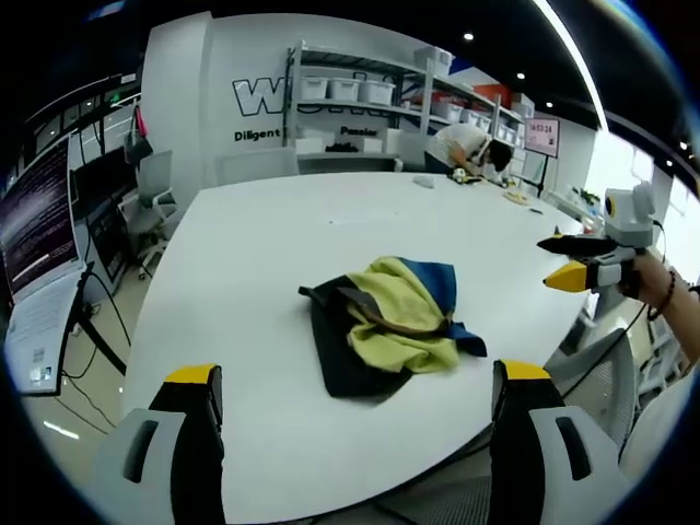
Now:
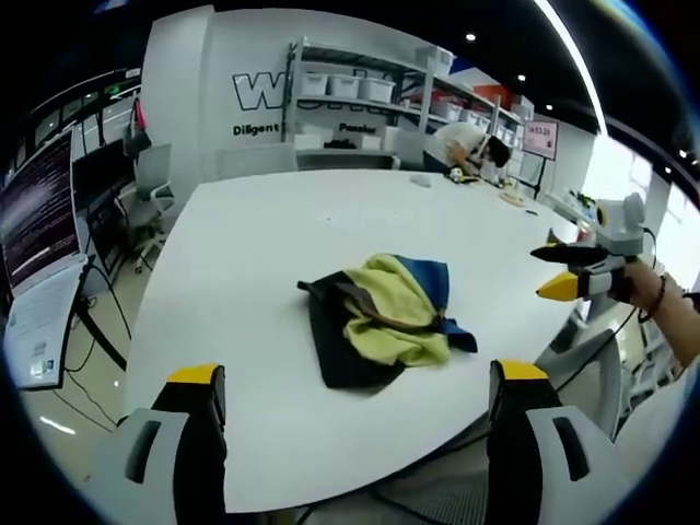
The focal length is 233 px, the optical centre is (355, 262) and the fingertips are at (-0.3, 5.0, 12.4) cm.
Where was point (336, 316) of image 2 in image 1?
[339, 322]
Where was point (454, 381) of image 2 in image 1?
[463, 387]
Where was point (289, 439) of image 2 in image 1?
[290, 448]
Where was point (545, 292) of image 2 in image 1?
[552, 282]
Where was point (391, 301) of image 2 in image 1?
[396, 305]
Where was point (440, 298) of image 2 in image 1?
[447, 301]
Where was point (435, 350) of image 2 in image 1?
[443, 356]
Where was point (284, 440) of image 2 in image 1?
[286, 448]
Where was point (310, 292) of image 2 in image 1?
[311, 298]
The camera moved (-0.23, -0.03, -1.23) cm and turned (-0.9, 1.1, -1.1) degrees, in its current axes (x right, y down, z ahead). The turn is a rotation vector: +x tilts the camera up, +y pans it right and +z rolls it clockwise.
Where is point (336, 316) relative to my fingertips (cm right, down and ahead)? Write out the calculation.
Same point in image 1: (339, 322)
Lens distortion: small
Corrected for the turn = (339, 322) rotated by (0.9, -1.1, 1.1) degrees = (333, 318)
Parallax in x = 333 - 336 = -3 px, too small to triangulate
Estimated depth: about 32.7 cm
Right of the camera: about -2.7 cm
Down from the camera: about 7.8 cm
Offset = (right, down, depth) - fingertips = (-2.7, 7.8, 32.7) - (-0.3, 5.0, 12.4) = (-2.4, 2.8, 20.3) cm
Between the fingers? no
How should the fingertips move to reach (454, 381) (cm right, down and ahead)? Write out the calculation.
Same point in image 1: (463, 387)
Lens distortion: too large to triangulate
Estimated depth: about 27.9 cm
Right of the camera: about 14.2 cm
Down from the camera: about 17.0 cm
Offset = (right, down, depth) - fingertips = (14.2, 17.0, 27.9) - (-0.3, 5.0, 12.4) = (14.5, 12.0, 15.5) cm
Between the fingers? no
